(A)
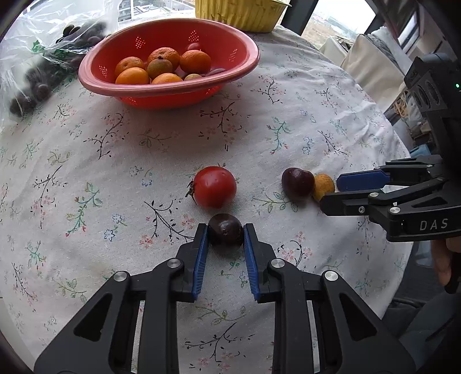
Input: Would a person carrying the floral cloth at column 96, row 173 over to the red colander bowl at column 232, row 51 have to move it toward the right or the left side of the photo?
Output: Right.
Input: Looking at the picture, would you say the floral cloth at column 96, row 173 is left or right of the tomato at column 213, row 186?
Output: Left.
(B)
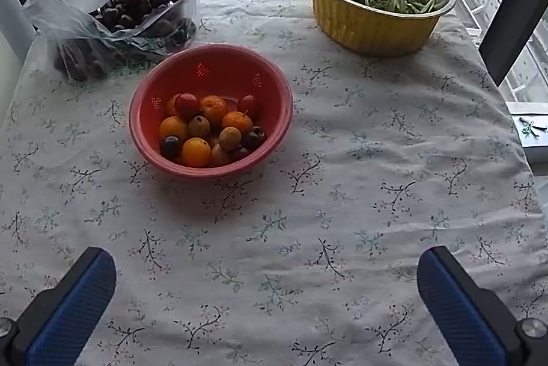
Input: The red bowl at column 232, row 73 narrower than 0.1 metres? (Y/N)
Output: N.
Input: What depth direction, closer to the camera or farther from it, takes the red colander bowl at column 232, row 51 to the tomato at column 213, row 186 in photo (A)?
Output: Closer.
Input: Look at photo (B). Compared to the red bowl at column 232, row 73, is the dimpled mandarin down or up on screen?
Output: Down.
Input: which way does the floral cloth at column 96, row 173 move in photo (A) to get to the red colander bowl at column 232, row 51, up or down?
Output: Up.
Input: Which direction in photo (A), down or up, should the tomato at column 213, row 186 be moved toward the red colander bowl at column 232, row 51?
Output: Up.
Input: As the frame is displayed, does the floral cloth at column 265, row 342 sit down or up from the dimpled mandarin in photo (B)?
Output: Down.
